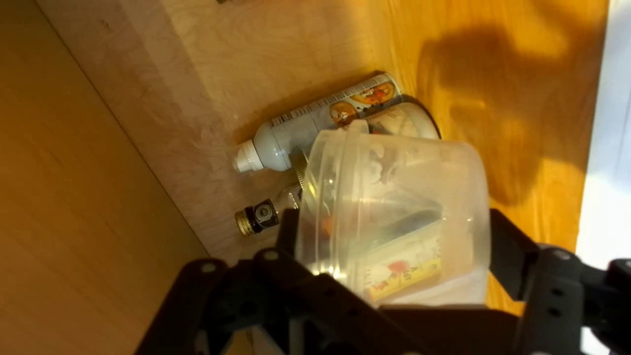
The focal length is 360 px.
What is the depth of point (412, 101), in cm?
36.3
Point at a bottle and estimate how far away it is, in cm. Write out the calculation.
Pixel: (286, 136)
Opposite edges: (236, 170), (391, 77)
Size in the image = √((391 − 236)² + (170 − 77)²) = 181 px
True size ≈ 19.3 cm
Distance from the camera = focal length × true size ÷ size in the image = 360 × 19.3 ÷ 181 = 38.4 cm
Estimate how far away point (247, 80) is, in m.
0.391
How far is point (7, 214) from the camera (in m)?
0.195
